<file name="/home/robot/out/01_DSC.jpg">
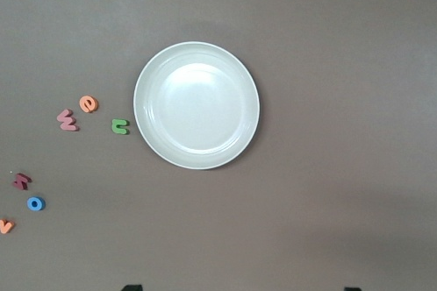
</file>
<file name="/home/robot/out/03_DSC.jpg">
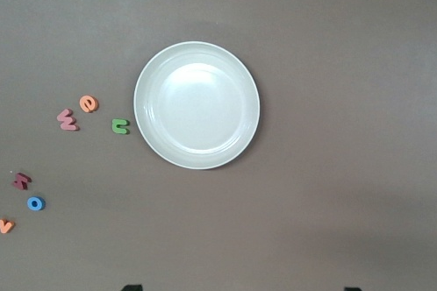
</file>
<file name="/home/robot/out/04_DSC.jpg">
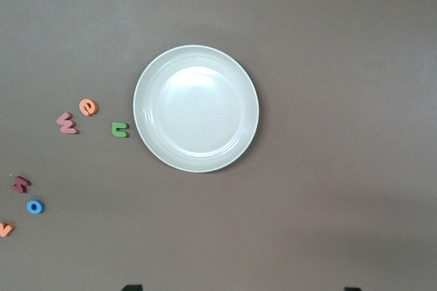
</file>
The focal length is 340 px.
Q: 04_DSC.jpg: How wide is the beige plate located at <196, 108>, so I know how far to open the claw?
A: Around 7.9 in across.
